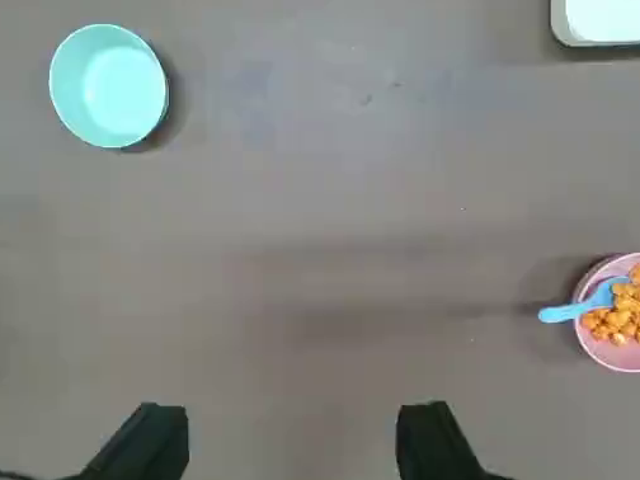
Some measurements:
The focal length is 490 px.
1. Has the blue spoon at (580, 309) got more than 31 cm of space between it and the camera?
yes
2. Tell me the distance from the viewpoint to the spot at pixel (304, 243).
57.4 cm
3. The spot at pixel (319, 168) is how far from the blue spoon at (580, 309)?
32.4 cm
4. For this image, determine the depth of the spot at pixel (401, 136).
54.8 cm
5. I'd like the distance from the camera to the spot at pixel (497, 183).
55.3 cm
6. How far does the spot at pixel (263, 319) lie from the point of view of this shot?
59.3 cm
